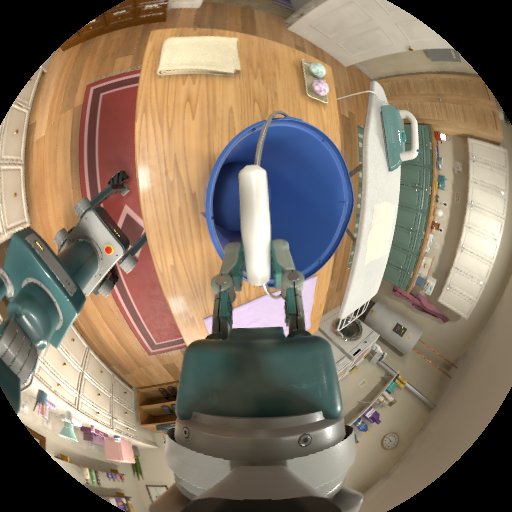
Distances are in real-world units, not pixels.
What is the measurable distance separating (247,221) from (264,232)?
0.013m

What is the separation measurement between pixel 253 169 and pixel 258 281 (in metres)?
0.079

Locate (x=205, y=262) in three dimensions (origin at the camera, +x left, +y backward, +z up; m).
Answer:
(0.123, -0.409, -0.016)

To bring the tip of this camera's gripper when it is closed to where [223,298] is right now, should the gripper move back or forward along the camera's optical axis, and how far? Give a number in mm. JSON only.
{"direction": "back", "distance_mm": 33}

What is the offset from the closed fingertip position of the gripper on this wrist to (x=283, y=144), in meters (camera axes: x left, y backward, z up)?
(-0.043, -0.116, 0.181)

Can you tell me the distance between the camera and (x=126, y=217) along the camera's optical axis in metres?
0.881

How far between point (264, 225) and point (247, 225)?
1.1 cm

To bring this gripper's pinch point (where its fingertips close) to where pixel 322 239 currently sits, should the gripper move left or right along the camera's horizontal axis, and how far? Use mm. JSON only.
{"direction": "right", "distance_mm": 116}

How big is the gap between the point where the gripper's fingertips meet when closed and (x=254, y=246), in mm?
9

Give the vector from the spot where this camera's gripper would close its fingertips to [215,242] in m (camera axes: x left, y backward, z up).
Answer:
(0.042, -0.053, 0.016)

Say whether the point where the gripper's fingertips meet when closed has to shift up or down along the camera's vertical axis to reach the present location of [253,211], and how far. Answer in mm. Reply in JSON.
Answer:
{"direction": "up", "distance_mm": 30}

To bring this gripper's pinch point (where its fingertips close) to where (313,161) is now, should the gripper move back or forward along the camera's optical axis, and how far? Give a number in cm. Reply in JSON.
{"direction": "forward", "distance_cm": 13.0}

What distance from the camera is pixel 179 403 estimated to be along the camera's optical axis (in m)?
0.038

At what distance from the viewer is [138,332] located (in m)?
1.177

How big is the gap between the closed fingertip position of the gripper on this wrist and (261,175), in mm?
56

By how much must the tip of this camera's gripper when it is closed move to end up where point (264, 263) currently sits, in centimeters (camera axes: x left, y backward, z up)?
(-0.5, -0.4, -0.3)

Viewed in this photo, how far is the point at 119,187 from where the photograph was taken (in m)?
0.665

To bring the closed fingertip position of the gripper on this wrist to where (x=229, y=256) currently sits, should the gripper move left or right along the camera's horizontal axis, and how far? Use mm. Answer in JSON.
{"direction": "left", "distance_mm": 18}

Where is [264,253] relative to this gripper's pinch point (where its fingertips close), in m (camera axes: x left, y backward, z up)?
(-0.005, 0.000, 0.004)

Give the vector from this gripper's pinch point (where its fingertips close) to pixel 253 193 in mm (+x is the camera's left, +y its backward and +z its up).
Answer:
(2, 18, 41)
